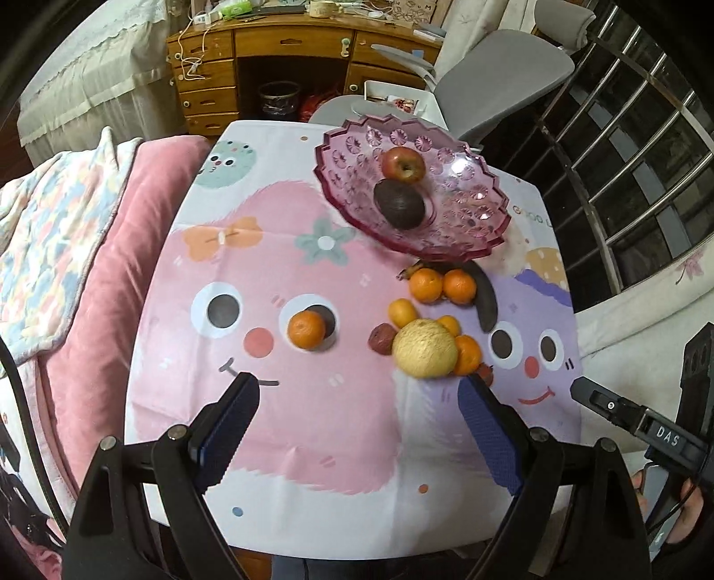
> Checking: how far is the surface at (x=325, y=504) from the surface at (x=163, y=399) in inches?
About 8.6 in.
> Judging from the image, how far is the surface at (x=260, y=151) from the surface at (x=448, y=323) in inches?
About 15.4 in.
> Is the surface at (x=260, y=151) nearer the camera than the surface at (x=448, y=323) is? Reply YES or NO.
NO.
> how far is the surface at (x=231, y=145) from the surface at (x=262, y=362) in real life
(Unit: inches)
About 14.7 in.
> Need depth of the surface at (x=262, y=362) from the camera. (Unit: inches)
About 11.2 in.
